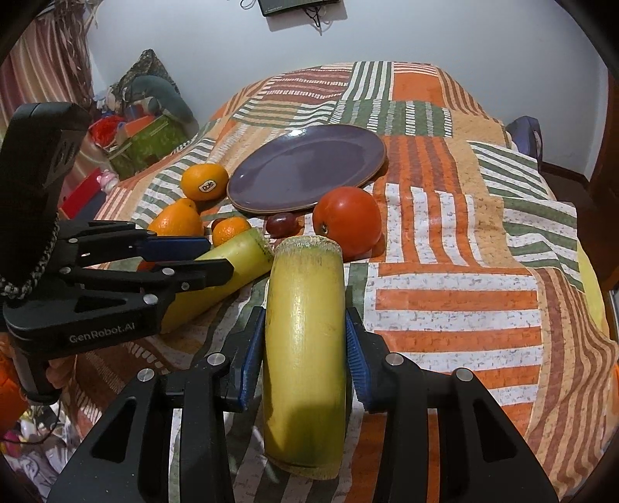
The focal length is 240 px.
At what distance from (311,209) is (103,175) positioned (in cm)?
103.2

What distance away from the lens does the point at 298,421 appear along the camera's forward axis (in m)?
0.08

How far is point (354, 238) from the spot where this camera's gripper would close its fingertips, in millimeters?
63

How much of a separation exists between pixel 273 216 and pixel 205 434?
0.18 m

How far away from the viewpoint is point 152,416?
0.160ft

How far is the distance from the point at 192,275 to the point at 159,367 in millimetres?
68

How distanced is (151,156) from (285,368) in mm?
1308

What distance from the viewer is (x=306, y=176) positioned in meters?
0.25

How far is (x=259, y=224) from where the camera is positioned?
0.748 ft

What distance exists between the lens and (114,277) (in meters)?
0.09

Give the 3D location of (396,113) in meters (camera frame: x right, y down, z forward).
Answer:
(0.165, -0.249, 0.340)

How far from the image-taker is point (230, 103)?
1.699ft

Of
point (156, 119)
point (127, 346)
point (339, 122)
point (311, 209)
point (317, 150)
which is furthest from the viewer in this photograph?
point (156, 119)

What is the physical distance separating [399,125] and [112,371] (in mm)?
489

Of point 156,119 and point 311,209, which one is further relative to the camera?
point 156,119

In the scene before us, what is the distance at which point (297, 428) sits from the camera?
0.247 feet

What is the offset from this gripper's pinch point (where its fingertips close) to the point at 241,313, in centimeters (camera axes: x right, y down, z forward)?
(-4.4, 0.4, 3.2)

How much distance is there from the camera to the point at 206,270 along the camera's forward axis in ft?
0.45

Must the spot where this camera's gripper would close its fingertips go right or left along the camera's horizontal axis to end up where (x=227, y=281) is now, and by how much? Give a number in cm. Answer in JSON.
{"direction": "left", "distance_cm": 5.1}

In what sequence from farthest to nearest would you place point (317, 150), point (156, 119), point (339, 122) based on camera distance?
1. point (156, 119)
2. point (339, 122)
3. point (317, 150)

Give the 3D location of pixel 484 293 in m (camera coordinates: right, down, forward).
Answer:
(0.111, 0.023, 0.113)

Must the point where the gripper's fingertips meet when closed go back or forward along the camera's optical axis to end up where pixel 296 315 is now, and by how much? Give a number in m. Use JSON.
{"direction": "back", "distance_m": 0.030}

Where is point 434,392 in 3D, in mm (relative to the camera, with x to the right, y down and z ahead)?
(43, 44, 60)

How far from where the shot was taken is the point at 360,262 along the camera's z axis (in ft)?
0.53

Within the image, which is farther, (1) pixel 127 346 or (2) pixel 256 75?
(2) pixel 256 75

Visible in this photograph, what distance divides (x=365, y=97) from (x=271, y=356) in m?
0.49
